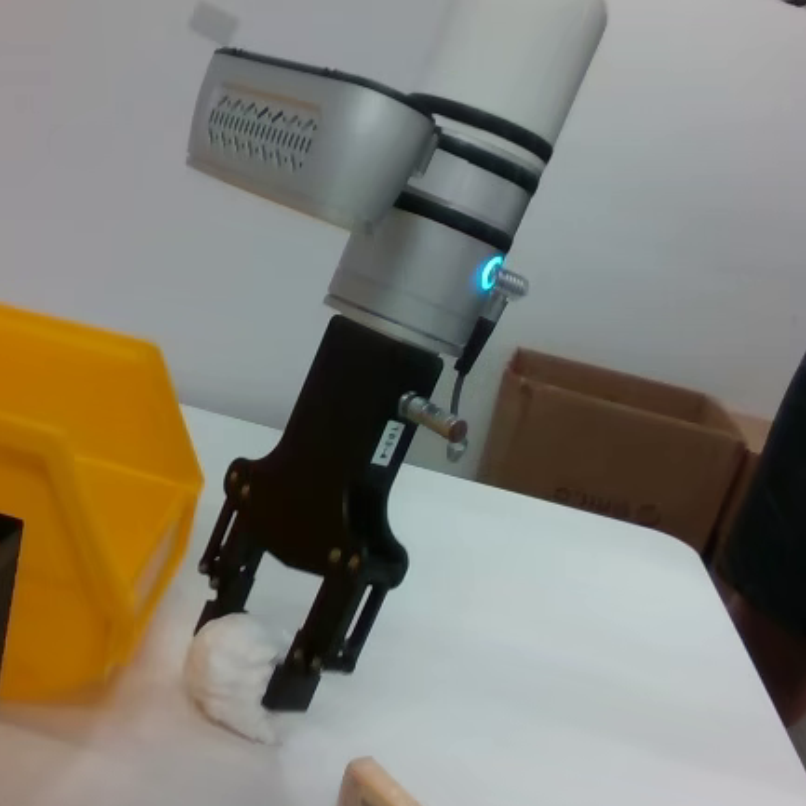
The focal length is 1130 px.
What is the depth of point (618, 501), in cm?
259.2
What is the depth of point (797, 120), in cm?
253.6
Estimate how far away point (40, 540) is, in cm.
41.1
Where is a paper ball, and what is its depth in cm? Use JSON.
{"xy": [224, 682], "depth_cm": 45.7}
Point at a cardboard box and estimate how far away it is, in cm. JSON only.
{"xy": [605, 447], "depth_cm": 255.5}
